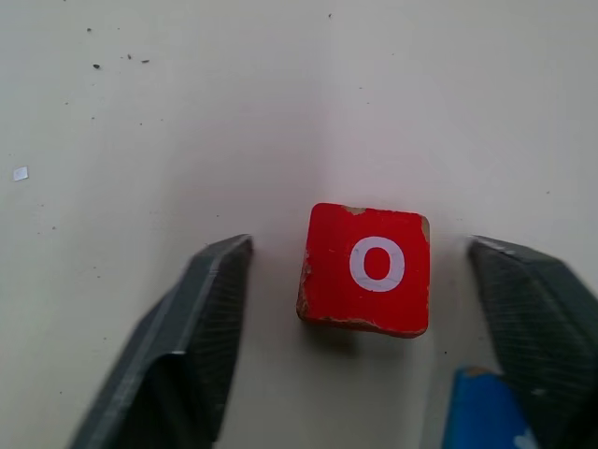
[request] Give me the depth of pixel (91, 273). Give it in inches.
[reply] 4.2
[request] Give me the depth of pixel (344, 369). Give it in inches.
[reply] 3.8
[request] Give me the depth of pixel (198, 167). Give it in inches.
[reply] 4.8
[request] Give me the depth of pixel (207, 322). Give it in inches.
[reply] 2.6
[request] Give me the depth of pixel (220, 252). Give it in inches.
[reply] 3.3
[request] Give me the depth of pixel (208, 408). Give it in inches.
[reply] 2.6
